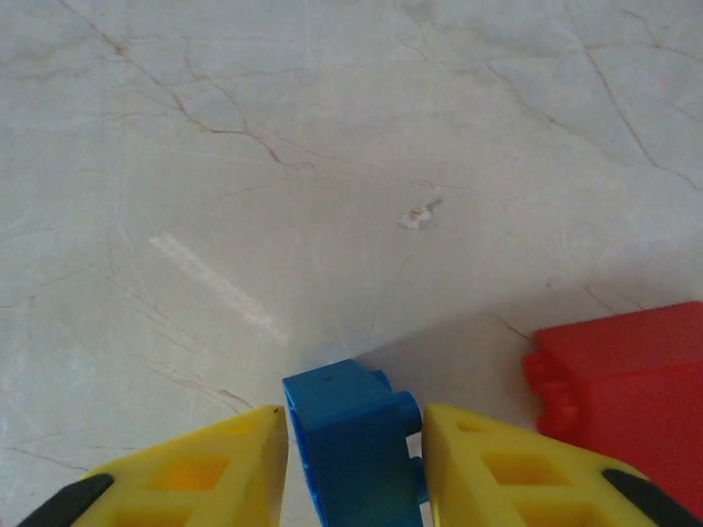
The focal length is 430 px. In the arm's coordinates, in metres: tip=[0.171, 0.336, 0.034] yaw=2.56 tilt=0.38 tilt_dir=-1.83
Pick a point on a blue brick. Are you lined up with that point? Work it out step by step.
Blue brick: pixel (346, 450)
Where the gripper would land: (353, 427)
Offset right in the picture ≈ 0.000 m
Offset up in the picture ≈ 0.001 m
Picture right, in the arm's axes = (cos(yaw), sin(yaw)) = (cos(2.56), sin(2.56)) = (-0.836, 0.549)
Picture up, in the arm's axes = (-sin(yaw), cos(yaw)) = (-0.549, -0.836)
Move = offset right * picture right + offset up * picture up = 0.000 * (-0.836, 0.549) + 0.001 * (-0.549, -0.836) = (-0.001, -0.001) m
Target = tip + move = (0.171, 0.336) + (-0.001, -0.001) = (0.170, 0.335) m
Length of the move = sqrt((-0.001)^2 + (-0.001)^2) = 0.001 m
Lined up (within 0.02 m)? 0.001 < 0.02, so yes
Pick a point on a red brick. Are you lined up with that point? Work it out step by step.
Red brick: pixel (626, 385)
Where the gripper would land: (353, 427)
Offset right in the picture ≈ 0.051 m
Offset up in the picture ≈ 0.014 m
Picture right, in the arm's axes = (cos(yaw), sin(yaw)) = (cos(2.56), sin(2.56)) = (-0.836, 0.549)
Picture up, in the arm's axes = (-sin(yaw), cos(yaw)) = (-0.549, -0.836)
Move = offset right * picture right + offset up * picture up = 0.051 * (-0.836, 0.549) + 0.014 * (-0.549, -0.836) = (-0.050, 0.016) m
Target = tip + move = (0.171, 0.336) + (-0.050, 0.016) = (0.121, 0.352) m
Length of the move = sqrt((-0.050)^2 + 0.016^2) = 0.052 m
Lined up (within 0.02 m)? 0.052 >= 0.02, so no
